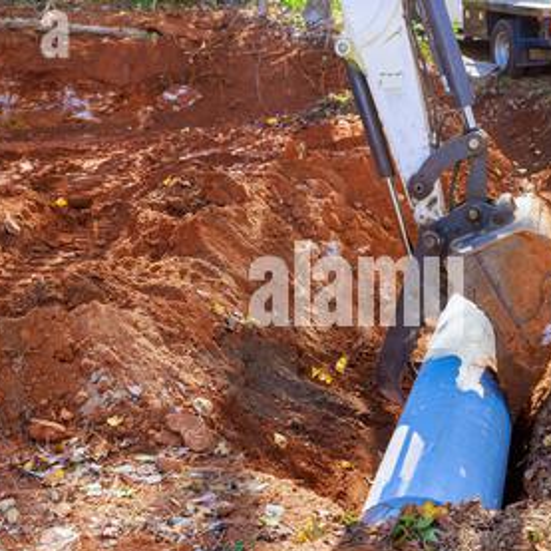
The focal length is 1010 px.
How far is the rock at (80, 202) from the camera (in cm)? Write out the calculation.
Endpoints: (67, 203), (93, 202)
True size: about 22.5 cm
Size in the image = sqrt((93 - 67)^2 + (203 - 202)^2) = 26 px
Distance from the camera = focal length * true size / size in the image = 1010 * 22.5 / 26 = 874.0 cm
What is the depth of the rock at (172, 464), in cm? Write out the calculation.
Endpoints: (156, 464), (183, 464)
True size: about 13.6 cm
Size in the image = 183 - 156 = 27 px
Distance from the camera = focal length * true size / size in the image = 1010 * 13.6 / 27 = 508.7 cm
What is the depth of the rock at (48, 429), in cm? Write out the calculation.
Endpoints: (26, 428), (70, 435)
True size: about 23.1 cm
Size in the image = sqrt((70 - 26)^2 + (435 - 428)^2) = 45 px
Distance from the camera = focal length * true size / size in the image = 1010 * 23.1 / 45 = 518.5 cm
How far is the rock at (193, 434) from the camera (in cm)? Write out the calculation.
Endpoints: (173, 412), (210, 450)
True size: about 28.4 cm
Size in the image = sqrt((210 - 173)^2 + (450 - 412)^2) = 53 px
Distance from the camera = focal length * true size / size in the image = 1010 * 28.4 / 53 = 541.2 cm
